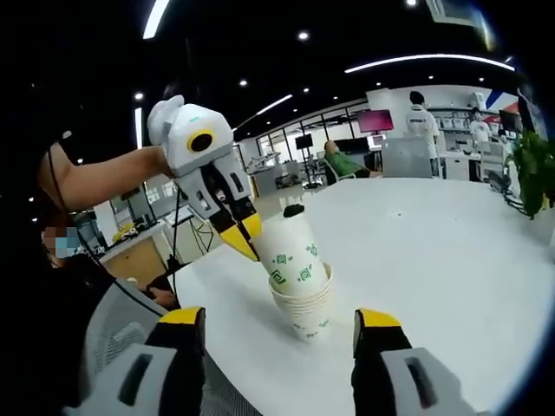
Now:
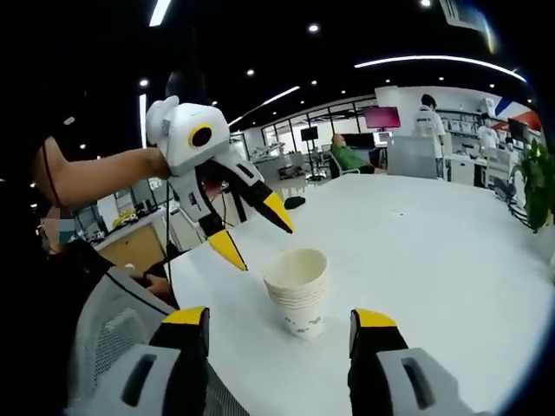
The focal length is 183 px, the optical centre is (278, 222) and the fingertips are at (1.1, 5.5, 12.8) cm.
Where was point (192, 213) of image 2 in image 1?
[201, 211]
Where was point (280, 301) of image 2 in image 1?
[287, 306]
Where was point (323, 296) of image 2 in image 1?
[329, 300]
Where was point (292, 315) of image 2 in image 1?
[299, 321]
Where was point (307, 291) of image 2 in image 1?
[313, 295]
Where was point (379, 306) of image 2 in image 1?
[383, 307]
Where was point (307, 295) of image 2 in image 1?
[313, 300]
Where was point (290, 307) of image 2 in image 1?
[297, 312]
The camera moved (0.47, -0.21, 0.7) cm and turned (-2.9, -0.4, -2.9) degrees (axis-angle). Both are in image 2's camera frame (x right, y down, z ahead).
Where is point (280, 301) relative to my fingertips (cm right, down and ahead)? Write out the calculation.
Match in image 1: (287, 306)
Lens distortion: small
Without the rotation = (287, 306) rotated by (2.9, 0.4, 2.9) degrees = (284, 295)
Disparity in y = 295 - 301 = -6 px, too small to triangulate
Depth ~ 18.0 cm
Right of the camera ~ 0.2 cm
Down from the camera ~ 8.3 cm
From the fingertips = (right, down, depth) - fingertips = (0.2, 8.3, 18.0) - (1.1, 5.5, 12.8) = (-0.9, 2.8, 5.2) cm
Is that point where the fingertips would close? no
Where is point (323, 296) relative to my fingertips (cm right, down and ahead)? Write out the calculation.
Match in image 1: (329, 300)
Lens distortion: small
Without the rotation = (329, 300) rotated by (2.9, 0.4, 2.9) degrees = (326, 292)
Disparity in y = 292 - 296 = -4 px, too small to triangulate
Depth ~ 18.3 cm
Right of the camera ~ 4.8 cm
Down from the camera ~ 8.1 cm
From the fingertips = (right, down, depth) - fingertips = (4.8, 8.1, 18.3) - (1.1, 5.5, 12.8) = (3.7, 2.6, 5.5) cm
Is that point where the fingertips would close? no
